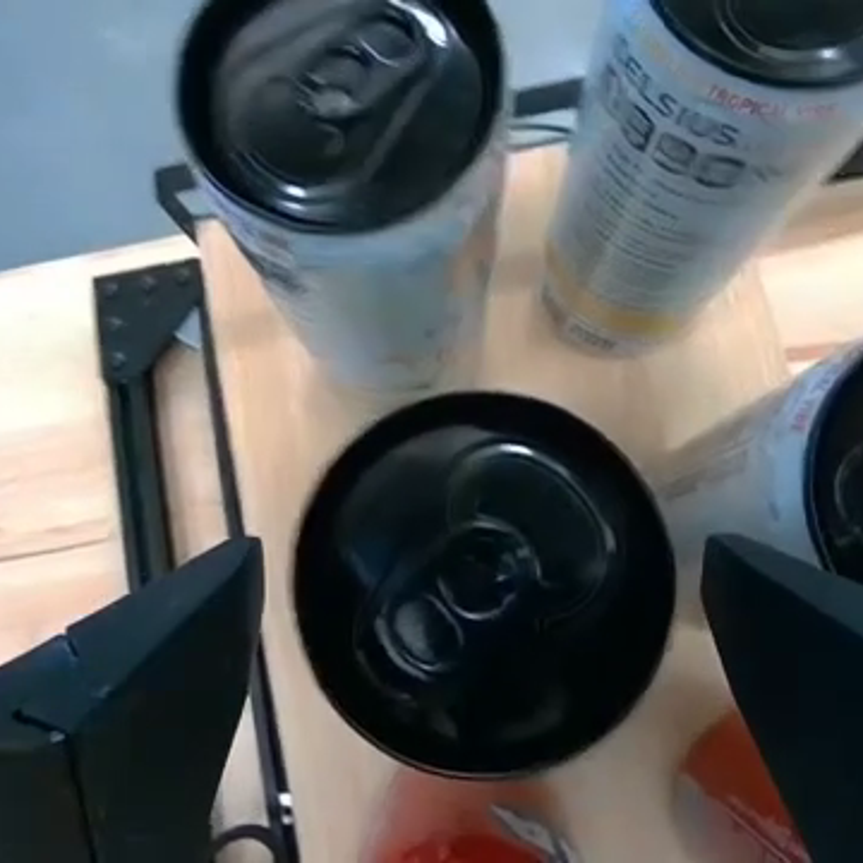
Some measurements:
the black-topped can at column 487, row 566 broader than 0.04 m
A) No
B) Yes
B
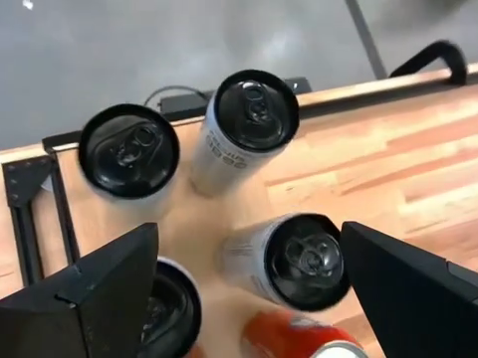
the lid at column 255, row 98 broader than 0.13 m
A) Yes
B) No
B
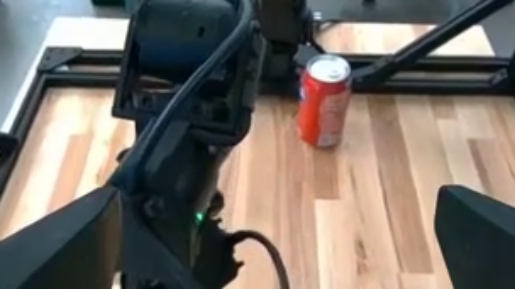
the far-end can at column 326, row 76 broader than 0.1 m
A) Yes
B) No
B
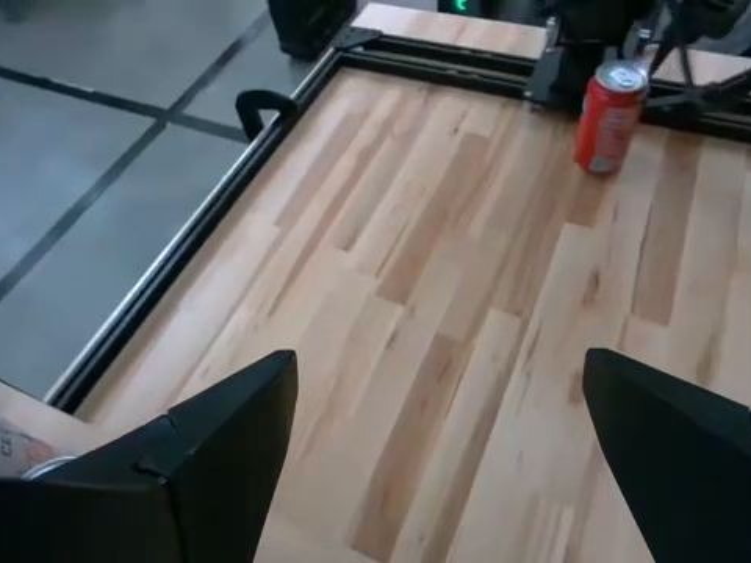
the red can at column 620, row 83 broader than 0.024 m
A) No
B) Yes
B
